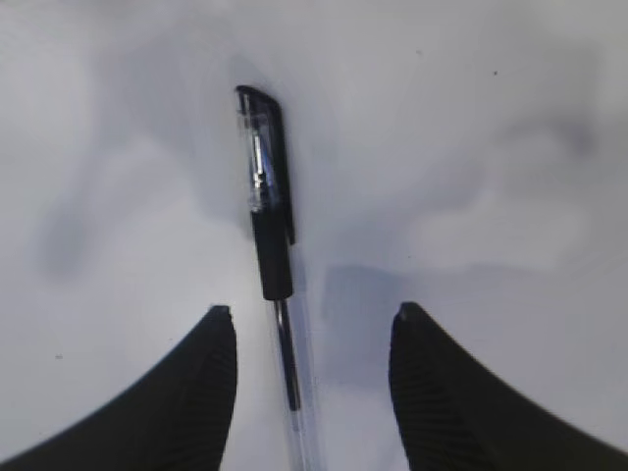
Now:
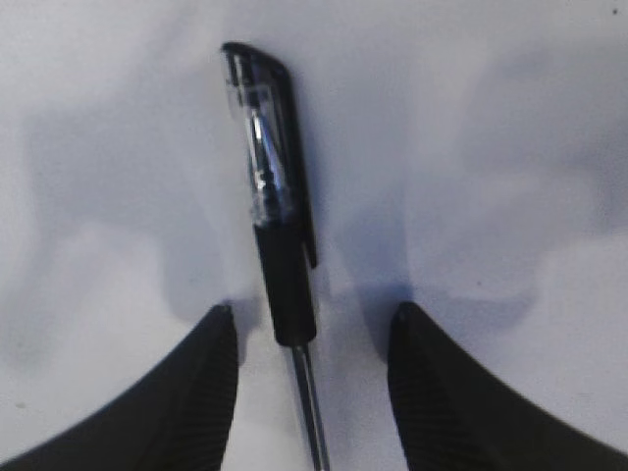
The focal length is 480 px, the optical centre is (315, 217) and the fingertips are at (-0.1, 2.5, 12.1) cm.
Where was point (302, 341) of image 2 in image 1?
[282, 297]
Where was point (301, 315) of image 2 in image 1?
[282, 277]
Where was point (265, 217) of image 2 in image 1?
[260, 205]
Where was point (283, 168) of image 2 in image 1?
[273, 172]
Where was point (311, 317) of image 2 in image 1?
[289, 280]
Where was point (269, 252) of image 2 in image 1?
[261, 231]
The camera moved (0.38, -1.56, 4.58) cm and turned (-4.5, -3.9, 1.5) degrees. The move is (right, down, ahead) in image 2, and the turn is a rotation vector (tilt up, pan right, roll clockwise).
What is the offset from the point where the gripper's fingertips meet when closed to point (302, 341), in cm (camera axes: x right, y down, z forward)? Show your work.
In image 1: (282, 297)
Lens distortion: small
With the camera's turn undone = (282, 297) rotated by (4.5, 3.9, -1.5) degrees = (316, 259)
Disparity in y = 259 - 341 = -82 px
Pixels from centre = 259 - 217 = 42 px
Depth = (focal length * move down - pixels from centre * move ahead) / disparity = (480 * (-1.56) - 42 * 4.58) / (-82) = (-748.8 - 192.36) / (-82) = -941.16 / (-82) = 11.5 cm
Right of the camera = (x - centre x) * depth / focal length = (302 - 315) * 11.5 / 480 = -0.3 cm
Down from the camera = (y - centre y) * depth / focal length = (341 - 217) * 11.5 / 480 = 3.0 cm
Offset = (right, down, depth) - fingertips = (-0.3, 3.0, 11.5) - (-0.1, 2.5, 12.1) = (-0.2, 0.5, -0.6) cm
Is that point where the fingertips would close? yes
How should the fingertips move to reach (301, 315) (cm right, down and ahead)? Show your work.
In image 1: (282, 277)
Lens distortion: small
With the camera's turn undone = (282, 277) rotated by (4.5, 3.9, -1.5) degrees = (316, 239)
Disparity in y = 239 - 315 = -76 px
Pixels from centre = 239 - 217 = 22 px
Depth = (focal length * move down - pixels from centre * move ahead) / disparity = (480 * (-1.56) - 22 * 4.58) / (-76) = (-748.8 - 100.76) / (-76) = -849.56 / (-76) = 11.2 cm
Right of the camera = (x - centre x) * depth / focal length = (301 - 315) * 11.2 / 480 = -0.3 cm
Down from the camera = (y - centre y) * depth / focal length = (315 - 217) * 11.2 / 480 = 2.3 cm
Offset = (right, down, depth) - fingertips = (-0.3, 2.3, 11.2) - (-0.1, 2.5, 12.1) = (-0.2, -0.2, -0.9) cm
Is that point where the fingertips would close? yes
